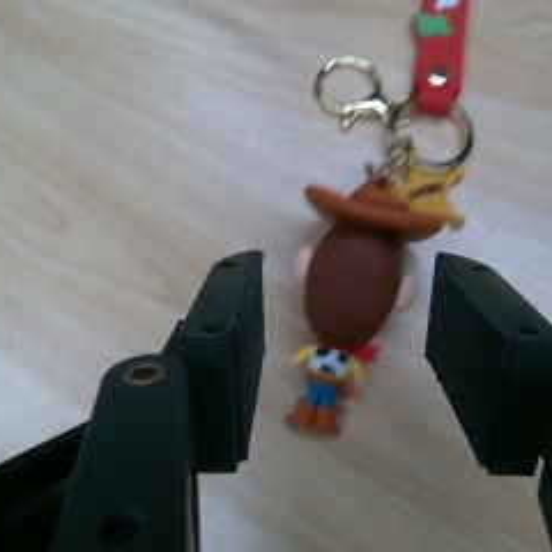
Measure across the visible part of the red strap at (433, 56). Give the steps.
True span ≈ 1.8 cm
Edges: (414, 55), (464, 59)
Span in the image = √((464 − 414)² + (59 − 55)²) = 50 px
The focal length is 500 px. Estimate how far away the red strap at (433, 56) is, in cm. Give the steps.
Distance = focal length × true span / span in the image = 500 × 1.8 / 50 = 18.0 cm
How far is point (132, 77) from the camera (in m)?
0.179
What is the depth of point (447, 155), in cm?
17.1
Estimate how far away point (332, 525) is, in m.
0.141
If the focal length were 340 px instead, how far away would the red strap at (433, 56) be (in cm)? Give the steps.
Distance = focal length × true span / span in the image = 340 × 1.8 / 50 = 12.2 cm
